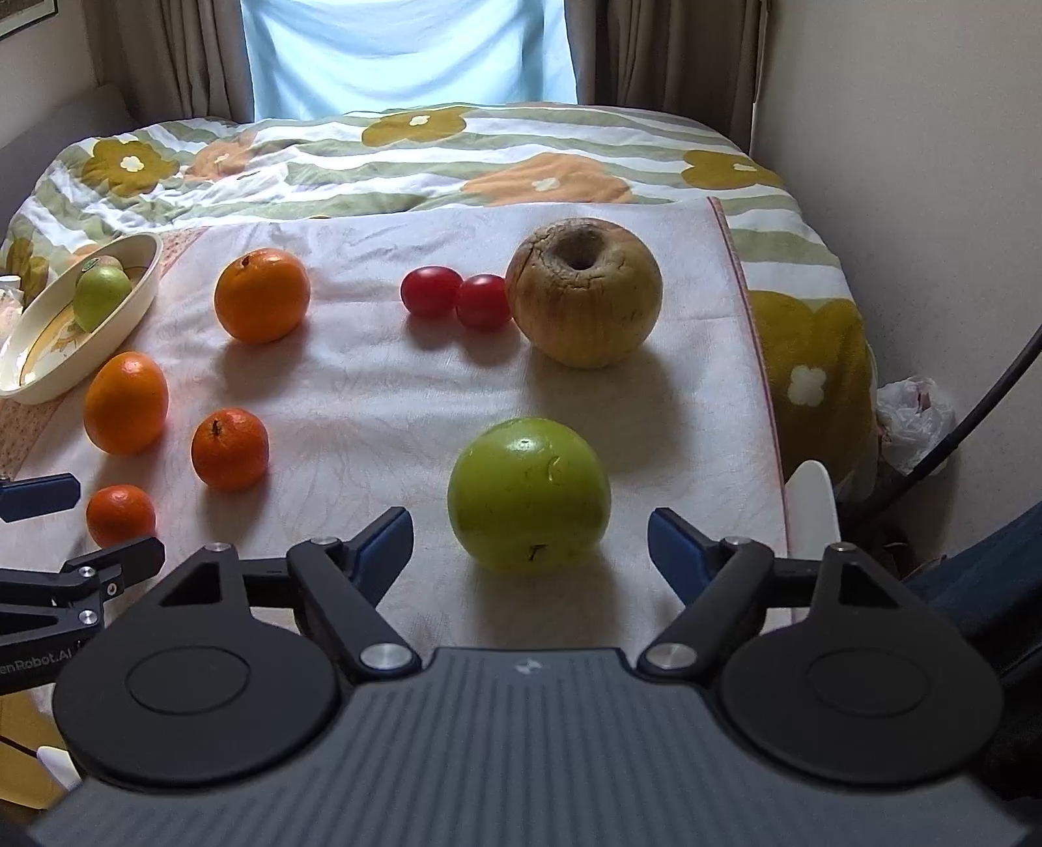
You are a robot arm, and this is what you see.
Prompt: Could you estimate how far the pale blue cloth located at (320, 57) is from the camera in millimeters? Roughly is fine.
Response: 1203

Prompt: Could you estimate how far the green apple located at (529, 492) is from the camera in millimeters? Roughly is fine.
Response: 118

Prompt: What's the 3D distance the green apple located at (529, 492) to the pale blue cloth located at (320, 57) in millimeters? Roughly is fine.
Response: 1736

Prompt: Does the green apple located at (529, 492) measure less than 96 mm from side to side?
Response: Yep.

